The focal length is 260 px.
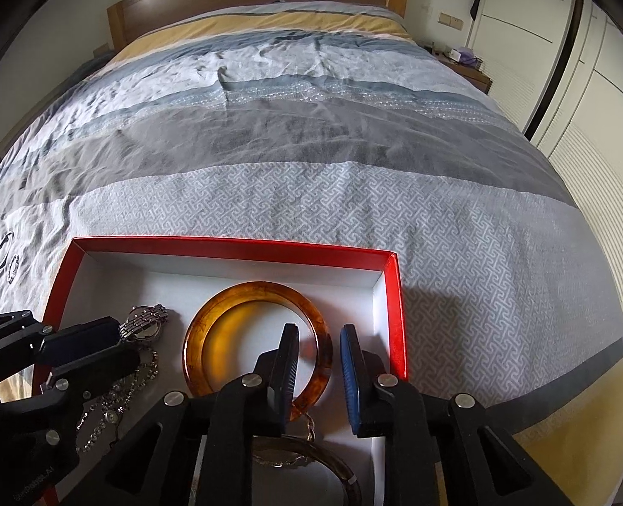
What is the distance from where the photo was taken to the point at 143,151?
0.220 meters

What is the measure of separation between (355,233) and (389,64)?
49.7 cm

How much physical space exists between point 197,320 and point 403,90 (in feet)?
1.351

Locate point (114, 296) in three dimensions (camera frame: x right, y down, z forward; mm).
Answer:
(-132, 27, 132)

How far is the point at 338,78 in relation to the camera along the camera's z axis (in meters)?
0.330

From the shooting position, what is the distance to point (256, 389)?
0.072 metres

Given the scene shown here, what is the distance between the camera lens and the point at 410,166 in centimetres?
19.4

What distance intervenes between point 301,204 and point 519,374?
7.20 inches

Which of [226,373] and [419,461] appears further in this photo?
[226,373]

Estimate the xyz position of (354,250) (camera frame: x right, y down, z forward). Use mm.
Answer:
(19, -1, 111)

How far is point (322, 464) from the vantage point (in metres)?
0.088

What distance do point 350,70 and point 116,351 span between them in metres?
0.493

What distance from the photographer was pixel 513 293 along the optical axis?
132mm

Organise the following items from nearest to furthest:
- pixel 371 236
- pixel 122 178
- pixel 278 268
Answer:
pixel 278 268 → pixel 371 236 → pixel 122 178

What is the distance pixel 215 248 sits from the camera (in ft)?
0.386

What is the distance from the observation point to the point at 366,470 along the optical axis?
0.292 ft

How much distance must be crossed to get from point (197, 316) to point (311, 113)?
228 mm

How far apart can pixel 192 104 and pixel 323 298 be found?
0.328 meters

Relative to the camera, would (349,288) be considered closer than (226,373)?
No

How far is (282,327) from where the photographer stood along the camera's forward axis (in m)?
0.127

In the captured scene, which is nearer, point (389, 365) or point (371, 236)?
point (389, 365)

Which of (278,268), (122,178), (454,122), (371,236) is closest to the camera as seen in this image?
(278,268)

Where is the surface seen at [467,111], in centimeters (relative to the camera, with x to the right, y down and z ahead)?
(24.0, -22.6, 30.1)
